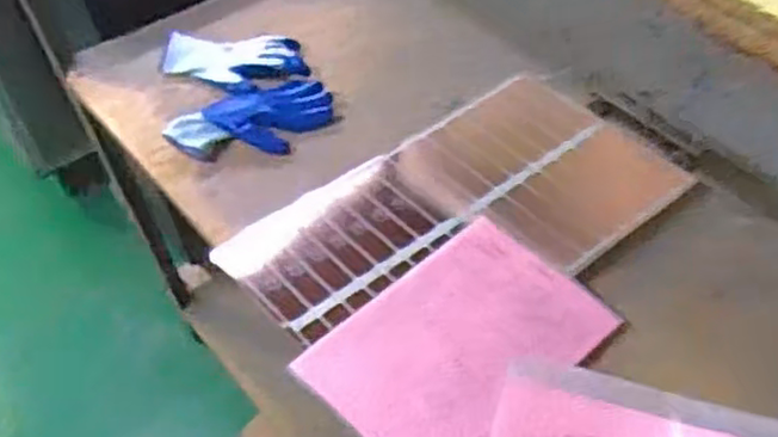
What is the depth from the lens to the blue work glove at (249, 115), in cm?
107.6
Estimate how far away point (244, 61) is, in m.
1.109
